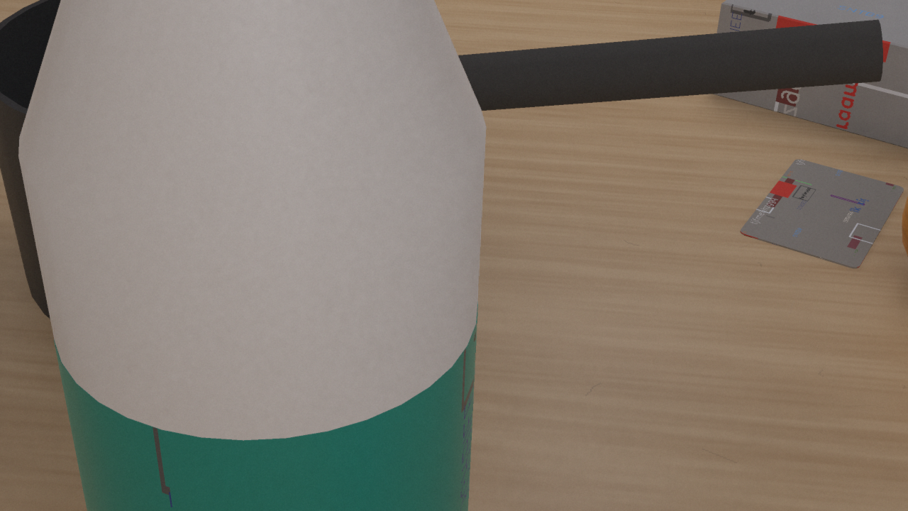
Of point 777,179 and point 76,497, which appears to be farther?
point 777,179

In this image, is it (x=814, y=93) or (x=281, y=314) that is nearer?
(x=281, y=314)

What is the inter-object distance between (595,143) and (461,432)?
1.319 ft

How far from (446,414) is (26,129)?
83mm

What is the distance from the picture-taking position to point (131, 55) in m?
0.161

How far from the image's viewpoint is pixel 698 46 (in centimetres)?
41.9

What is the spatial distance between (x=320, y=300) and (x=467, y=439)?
62 mm

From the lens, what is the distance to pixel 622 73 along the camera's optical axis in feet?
1.390

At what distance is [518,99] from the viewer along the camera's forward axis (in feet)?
1.430

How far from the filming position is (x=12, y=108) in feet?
1.315

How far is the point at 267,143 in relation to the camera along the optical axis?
0.161m

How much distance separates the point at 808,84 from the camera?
41.6cm

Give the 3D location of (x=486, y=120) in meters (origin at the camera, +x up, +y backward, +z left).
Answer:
(0.072, -0.618, -0.017)

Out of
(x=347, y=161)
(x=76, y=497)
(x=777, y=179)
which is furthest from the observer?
(x=777, y=179)

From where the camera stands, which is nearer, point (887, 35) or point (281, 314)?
point (281, 314)

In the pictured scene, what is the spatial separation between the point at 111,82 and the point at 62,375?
0.063 metres

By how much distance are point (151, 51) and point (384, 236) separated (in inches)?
1.63

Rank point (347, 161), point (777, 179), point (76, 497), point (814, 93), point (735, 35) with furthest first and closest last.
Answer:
point (814, 93), point (777, 179), point (735, 35), point (76, 497), point (347, 161)

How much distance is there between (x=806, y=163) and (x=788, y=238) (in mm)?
77

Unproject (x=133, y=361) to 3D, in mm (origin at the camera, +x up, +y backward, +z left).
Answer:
(-16, -178, 49)

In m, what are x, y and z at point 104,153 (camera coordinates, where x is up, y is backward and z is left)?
(0.014, -0.164, 0.049)

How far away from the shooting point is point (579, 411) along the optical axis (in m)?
0.421

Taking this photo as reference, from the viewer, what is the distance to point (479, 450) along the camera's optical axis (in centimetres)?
40.2
